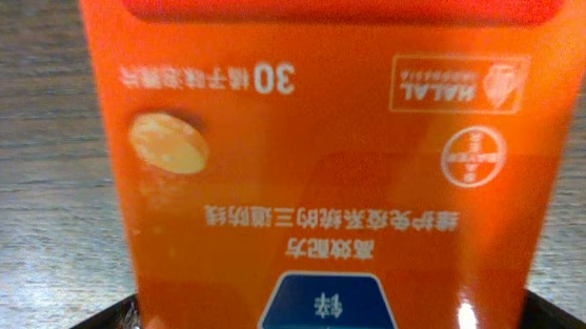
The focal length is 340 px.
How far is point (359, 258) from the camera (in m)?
0.05
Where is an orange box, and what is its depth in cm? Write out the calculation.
Position in the image: (337, 129)
Opposite edges: (118, 189), (550, 189)
Apparent size = 550 - 118 = 432 px
True size ≈ 6.5 cm
Distance from the camera = focal length × true size / apparent size = 340 × 6.5 / 432 = 5.1 cm
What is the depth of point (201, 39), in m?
0.04
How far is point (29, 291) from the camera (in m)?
0.11
